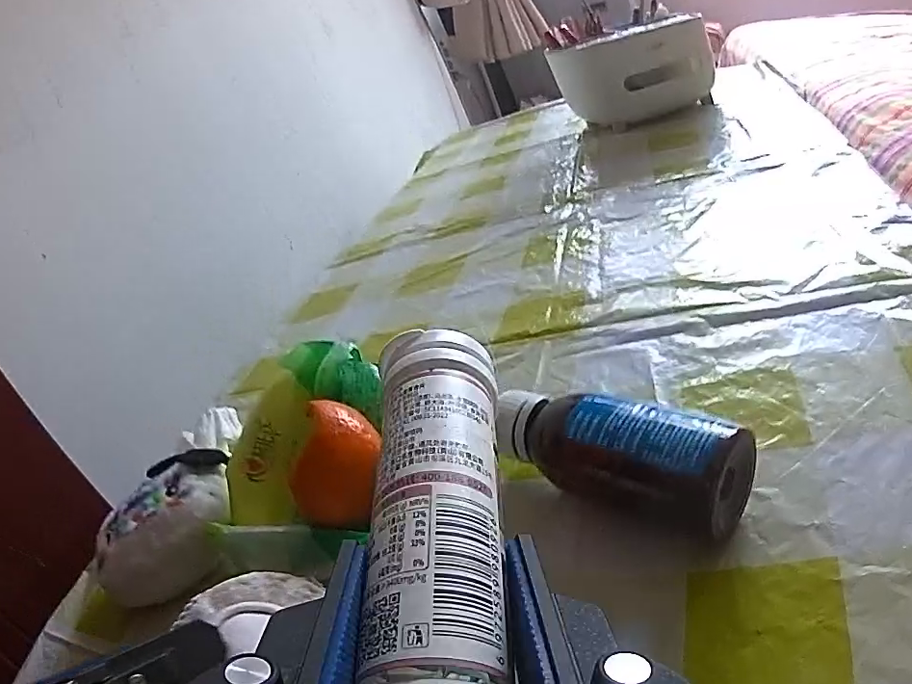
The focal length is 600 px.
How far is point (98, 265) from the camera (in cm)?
58.1
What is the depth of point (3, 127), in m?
0.457
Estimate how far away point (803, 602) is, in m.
0.159
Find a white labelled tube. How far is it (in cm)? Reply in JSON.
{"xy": [436, 527], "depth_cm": 11.5}
